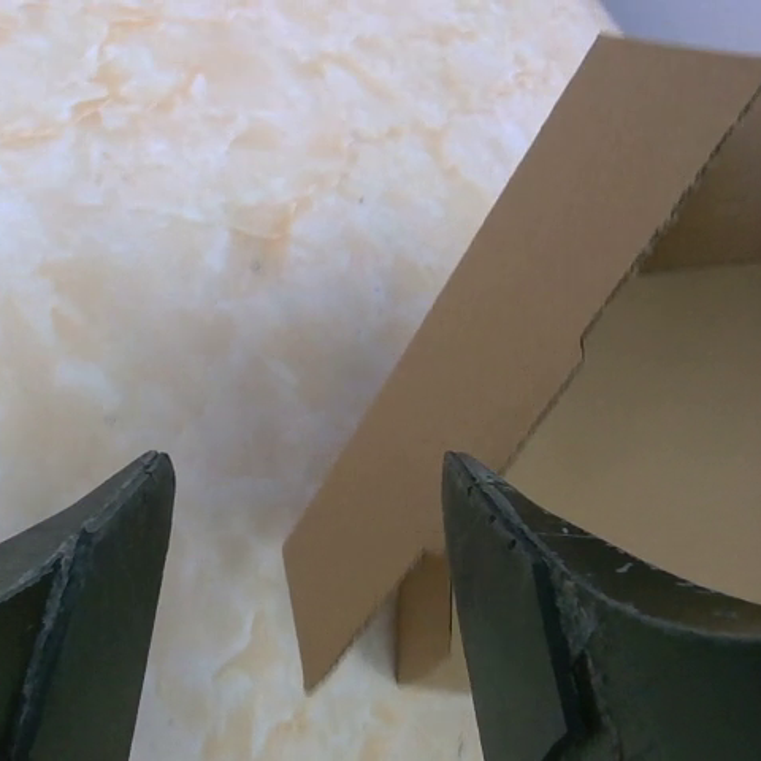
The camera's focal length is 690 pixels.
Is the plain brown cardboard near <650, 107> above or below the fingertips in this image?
Above.
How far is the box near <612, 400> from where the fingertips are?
0.17 meters.
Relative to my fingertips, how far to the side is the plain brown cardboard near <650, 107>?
0.08 meters to the right.
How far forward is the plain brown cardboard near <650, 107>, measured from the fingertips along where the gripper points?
0.06 meters.
